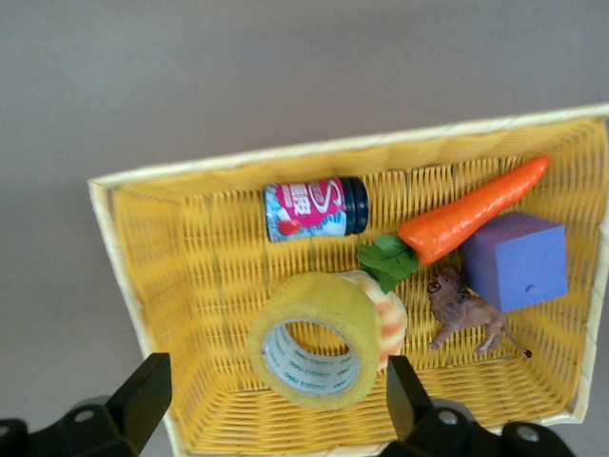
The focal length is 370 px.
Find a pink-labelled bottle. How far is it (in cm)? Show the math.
Location: (314, 210)
Opposite edges: (264, 214), (368, 203)
Apparent span = √((368 - 264)² + (214 - 203)²) = 105 px
Physical span ≈ 8.0 cm
Distance = focal length × physical span / apparent span = 370 × 8.0 / 105 = 28.2 cm
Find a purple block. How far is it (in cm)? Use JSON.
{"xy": [519, 260], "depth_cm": 29.5}
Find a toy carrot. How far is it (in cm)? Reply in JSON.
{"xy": [476, 210], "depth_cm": 30.9}
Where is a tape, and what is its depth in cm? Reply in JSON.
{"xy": [319, 353], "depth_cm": 38.0}
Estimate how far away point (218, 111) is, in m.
0.302
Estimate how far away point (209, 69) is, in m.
0.292
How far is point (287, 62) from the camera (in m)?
0.295
